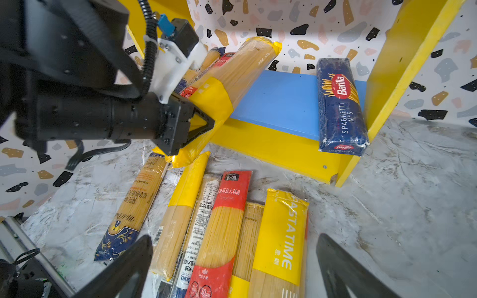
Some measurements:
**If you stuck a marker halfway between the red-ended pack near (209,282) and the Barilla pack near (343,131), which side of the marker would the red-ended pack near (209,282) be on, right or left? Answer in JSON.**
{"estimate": "left"}

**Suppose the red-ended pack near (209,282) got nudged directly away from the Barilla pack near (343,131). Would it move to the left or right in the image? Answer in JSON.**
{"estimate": "left"}

